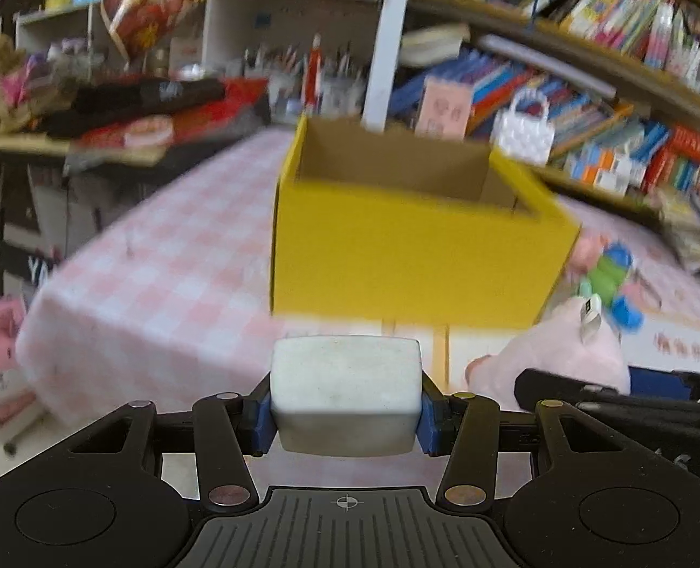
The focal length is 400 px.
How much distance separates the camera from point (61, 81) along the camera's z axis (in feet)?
2.077

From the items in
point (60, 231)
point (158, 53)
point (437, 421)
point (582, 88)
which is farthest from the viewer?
point (60, 231)

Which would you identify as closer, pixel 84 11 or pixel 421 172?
pixel 421 172

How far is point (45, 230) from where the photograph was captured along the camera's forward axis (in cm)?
113.6

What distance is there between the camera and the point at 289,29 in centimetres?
89.4

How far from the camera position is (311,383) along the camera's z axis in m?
0.117

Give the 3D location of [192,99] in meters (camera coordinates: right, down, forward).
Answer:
(-0.282, -0.328, 0.626)

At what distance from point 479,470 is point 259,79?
0.864 metres

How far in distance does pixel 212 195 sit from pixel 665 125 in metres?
0.961

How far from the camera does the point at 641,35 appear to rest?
545 millimetres

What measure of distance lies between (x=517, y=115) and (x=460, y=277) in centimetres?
56.1

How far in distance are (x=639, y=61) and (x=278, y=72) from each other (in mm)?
791

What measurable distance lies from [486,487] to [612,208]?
2.869 feet

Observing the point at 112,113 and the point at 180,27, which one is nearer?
the point at 112,113

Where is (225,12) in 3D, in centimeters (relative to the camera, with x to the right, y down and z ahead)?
(-28.9, -62.9, 74.8)

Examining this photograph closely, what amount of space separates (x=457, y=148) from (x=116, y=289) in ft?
1.352

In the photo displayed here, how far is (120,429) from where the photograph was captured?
8.1cm

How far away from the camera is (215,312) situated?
31.3 centimetres

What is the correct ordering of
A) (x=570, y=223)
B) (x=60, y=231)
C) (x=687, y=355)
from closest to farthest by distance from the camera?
(x=570, y=223)
(x=687, y=355)
(x=60, y=231)

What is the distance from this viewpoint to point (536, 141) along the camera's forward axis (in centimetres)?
69.2

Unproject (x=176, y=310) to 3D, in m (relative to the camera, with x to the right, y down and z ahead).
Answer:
(-0.142, 0.022, 0.309)

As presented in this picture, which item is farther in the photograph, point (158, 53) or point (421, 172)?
point (158, 53)

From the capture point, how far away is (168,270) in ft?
1.136
